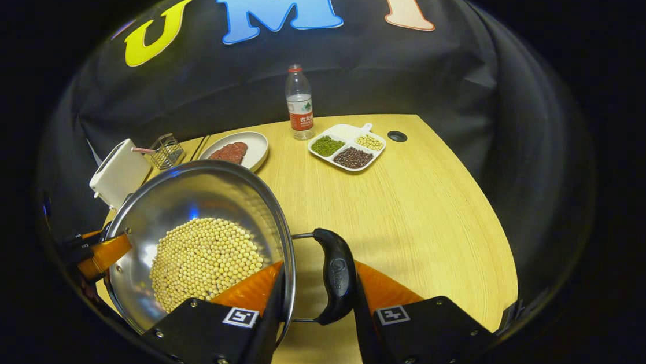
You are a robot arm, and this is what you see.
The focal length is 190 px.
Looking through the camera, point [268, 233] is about 7 inches away.
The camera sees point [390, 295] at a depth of 3 inches.
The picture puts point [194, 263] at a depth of 6 inches.
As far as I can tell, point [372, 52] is 16 inches from the camera.
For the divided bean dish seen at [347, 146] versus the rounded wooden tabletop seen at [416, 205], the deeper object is the divided bean dish.
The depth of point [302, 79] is 14 inches.
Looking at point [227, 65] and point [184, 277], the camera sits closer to point [184, 277].
